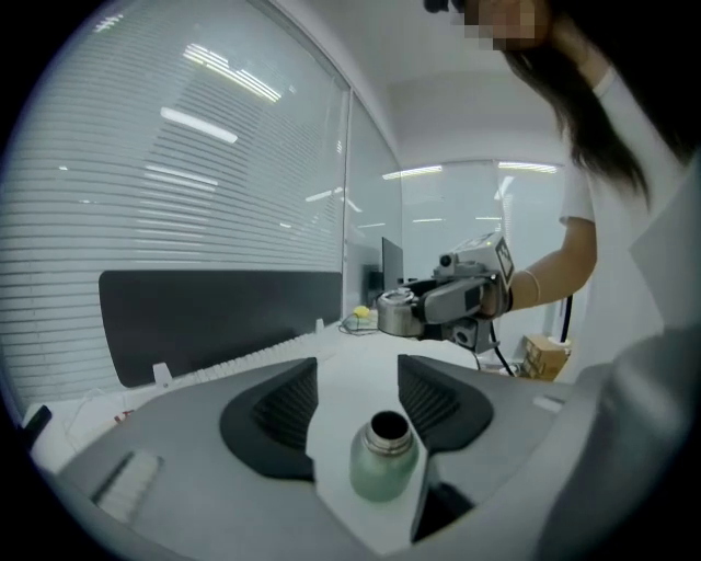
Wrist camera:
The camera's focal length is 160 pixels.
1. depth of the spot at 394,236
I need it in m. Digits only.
1.724
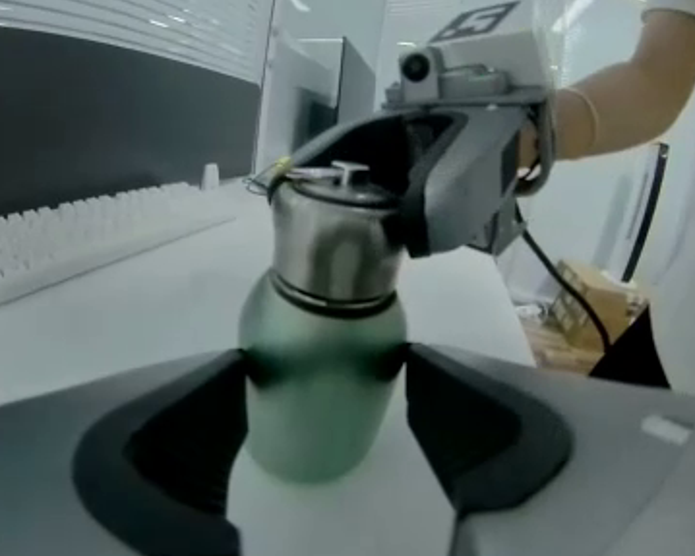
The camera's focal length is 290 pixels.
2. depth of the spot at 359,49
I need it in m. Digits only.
1.230
